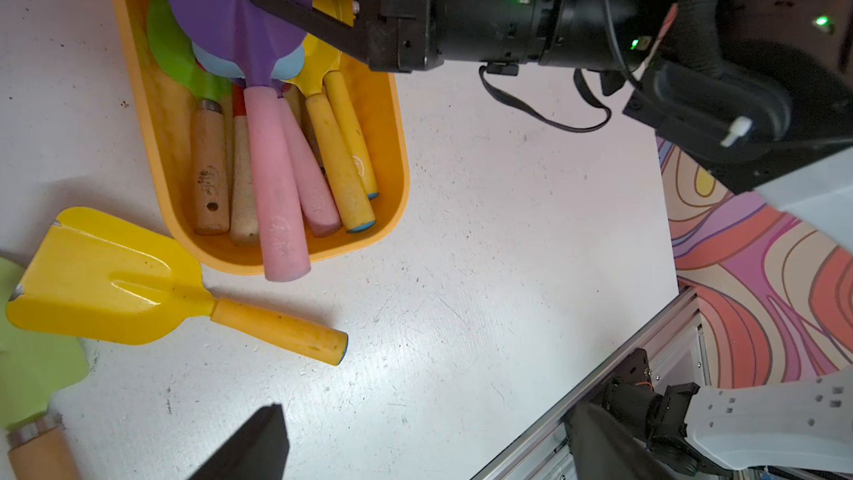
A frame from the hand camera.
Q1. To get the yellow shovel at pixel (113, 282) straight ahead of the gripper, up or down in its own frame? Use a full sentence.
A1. To aim directly at the yellow shovel at pixel (113, 282), the end effector must shift, in its own frame, down.

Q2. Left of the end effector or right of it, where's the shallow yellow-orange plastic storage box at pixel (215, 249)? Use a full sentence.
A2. Measured against the claw, the shallow yellow-orange plastic storage box at pixel (215, 249) lies left.

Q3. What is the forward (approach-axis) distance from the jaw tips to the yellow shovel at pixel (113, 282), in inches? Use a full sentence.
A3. The approach-axis offset between the TCP and the yellow shovel at pixel (113, 282) is 5.3 inches.

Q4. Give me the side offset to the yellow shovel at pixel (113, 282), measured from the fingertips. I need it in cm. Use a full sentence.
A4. To be in line with the yellow shovel at pixel (113, 282), the fingertips should slide 20.4 centimeters left.

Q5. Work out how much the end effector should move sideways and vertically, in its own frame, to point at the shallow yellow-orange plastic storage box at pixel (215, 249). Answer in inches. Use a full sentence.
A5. To center the shallow yellow-orange plastic storage box at pixel (215, 249) on the tool axis, the gripper moves 5.3 inches left and 1.3 inches down.

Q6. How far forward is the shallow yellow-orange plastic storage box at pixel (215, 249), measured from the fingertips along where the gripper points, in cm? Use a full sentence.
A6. The approach depth from the fingertips to the shallow yellow-orange plastic storage box at pixel (215, 249) is about 13.9 centimeters.

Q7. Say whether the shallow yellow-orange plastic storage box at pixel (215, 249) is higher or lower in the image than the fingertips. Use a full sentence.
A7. The shallow yellow-orange plastic storage box at pixel (215, 249) is higher in the image.

